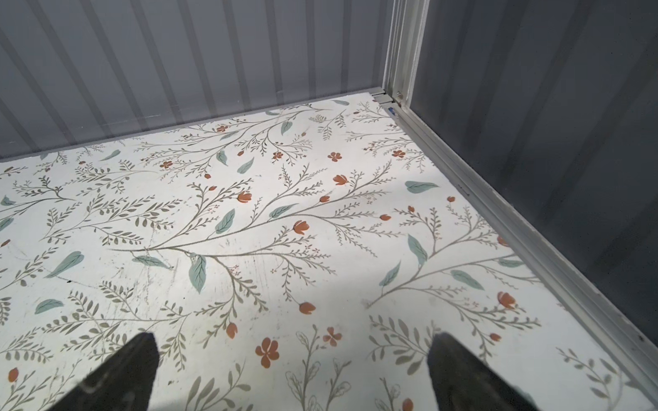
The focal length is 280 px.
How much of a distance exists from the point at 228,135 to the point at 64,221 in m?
0.21

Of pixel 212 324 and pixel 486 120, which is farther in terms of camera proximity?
pixel 486 120

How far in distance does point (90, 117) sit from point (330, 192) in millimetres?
391

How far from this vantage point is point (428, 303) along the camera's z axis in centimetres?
22.1

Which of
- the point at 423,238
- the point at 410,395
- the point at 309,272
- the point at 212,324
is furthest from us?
the point at 423,238

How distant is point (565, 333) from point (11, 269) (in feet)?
1.48

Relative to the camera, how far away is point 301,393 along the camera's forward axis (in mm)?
180

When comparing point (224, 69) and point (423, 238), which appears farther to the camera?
point (224, 69)

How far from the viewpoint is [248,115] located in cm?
40.8

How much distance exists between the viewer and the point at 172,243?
0.25 m

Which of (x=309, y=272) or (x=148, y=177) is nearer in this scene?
(x=309, y=272)

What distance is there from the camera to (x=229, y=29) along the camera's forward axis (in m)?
0.37

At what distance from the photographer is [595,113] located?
245 mm

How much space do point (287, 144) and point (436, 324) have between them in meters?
0.25

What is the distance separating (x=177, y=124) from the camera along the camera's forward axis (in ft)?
1.41

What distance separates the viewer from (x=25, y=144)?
373 millimetres

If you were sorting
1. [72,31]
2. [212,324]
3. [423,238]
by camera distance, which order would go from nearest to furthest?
[212,324], [423,238], [72,31]

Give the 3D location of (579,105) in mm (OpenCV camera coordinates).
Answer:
(202, -78, 253)

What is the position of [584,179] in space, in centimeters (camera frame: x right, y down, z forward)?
(21.2, -2.2, 26.5)

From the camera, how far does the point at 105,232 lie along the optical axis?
25.9cm

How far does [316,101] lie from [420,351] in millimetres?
363

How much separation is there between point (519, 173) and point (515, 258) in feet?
0.36

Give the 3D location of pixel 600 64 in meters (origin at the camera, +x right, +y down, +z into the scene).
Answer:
(0.202, -0.101, 0.234)
